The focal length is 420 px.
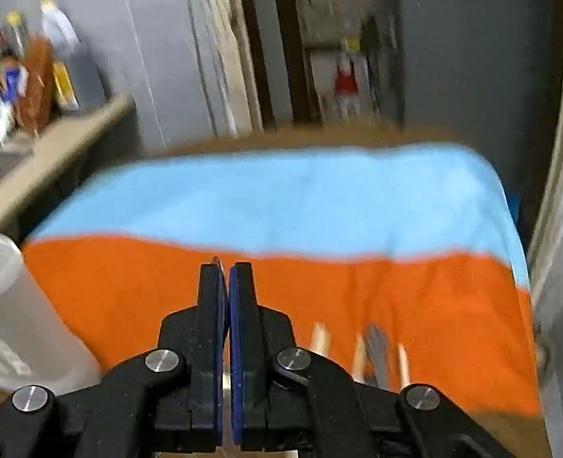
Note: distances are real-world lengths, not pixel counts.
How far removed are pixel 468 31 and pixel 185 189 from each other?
0.900 meters

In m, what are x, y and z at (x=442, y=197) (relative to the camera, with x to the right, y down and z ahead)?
(0.166, -0.027, 0.413)

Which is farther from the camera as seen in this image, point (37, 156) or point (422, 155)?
point (37, 156)

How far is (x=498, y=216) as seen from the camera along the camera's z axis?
0.397 metres

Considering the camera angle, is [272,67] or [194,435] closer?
[194,435]

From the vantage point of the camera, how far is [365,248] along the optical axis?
38.6cm

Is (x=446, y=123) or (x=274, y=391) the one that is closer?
(x=274, y=391)

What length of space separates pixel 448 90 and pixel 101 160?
934 millimetres

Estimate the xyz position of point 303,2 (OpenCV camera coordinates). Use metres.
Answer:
(0.133, -1.072, 1.815)

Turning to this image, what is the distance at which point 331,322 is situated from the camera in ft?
1.080

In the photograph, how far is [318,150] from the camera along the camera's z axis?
1.627 feet

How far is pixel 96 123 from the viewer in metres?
0.725

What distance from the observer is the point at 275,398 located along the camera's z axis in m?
0.080

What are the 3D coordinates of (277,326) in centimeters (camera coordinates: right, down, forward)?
(0.0, 2.4, 10.1)

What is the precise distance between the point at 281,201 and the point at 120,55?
1.835ft

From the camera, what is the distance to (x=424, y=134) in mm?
492

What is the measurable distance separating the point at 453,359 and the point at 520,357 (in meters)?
0.061

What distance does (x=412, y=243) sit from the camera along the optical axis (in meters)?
0.381

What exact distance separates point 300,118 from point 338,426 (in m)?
2.136

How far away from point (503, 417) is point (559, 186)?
759 millimetres

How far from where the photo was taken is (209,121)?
0.838 m

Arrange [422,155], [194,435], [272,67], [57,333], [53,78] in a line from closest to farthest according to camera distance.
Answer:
1. [194,435]
2. [57,333]
3. [422,155]
4. [53,78]
5. [272,67]

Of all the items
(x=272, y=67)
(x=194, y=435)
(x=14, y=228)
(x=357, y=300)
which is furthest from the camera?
(x=272, y=67)
